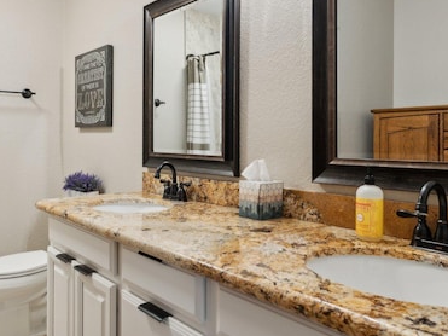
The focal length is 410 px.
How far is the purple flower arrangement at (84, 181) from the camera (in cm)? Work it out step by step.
Edge pixels: (64, 179), (102, 184)
Physical size: about 25.0 cm
Size in the image = sqrt((102 - 64)^2 + (184 - 179)^2) = 38 px
Depth = focal length * physical size / size in the image = 410 * 25.0 / 38 = 269.7 cm
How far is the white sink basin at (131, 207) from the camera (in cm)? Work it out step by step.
Edge pixels: (94, 208), (167, 206)
Physical size: about 34.4 cm
Size in the image = sqrt((167 - 94)^2 + (208 - 206)^2) = 73 px
Depth = focal length * physical size / size in the image = 410 * 34.4 / 73 = 193.2 cm
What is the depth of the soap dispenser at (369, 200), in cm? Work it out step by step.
Edge pixels: (369, 170), (369, 240)
Physical size: about 19.5 cm
Size in the image = 240 - 170 = 70 px
Depth = focal length * physical size / size in the image = 410 * 19.5 / 70 = 114.2 cm
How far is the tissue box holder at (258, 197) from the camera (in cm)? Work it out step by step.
Edge pixels: (238, 200), (283, 200)
Physical size: about 15.7 cm
Size in the image = 283 - 238 = 45 px
Depth = focal length * physical size / size in the image = 410 * 15.7 / 45 = 143.0 cm
